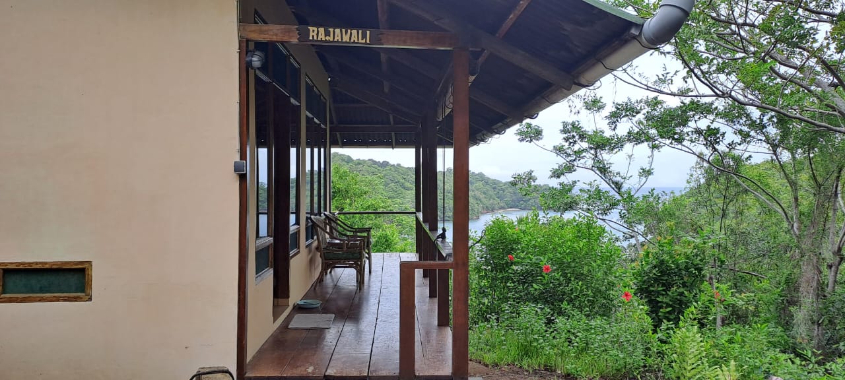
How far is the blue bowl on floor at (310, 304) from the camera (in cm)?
532.8
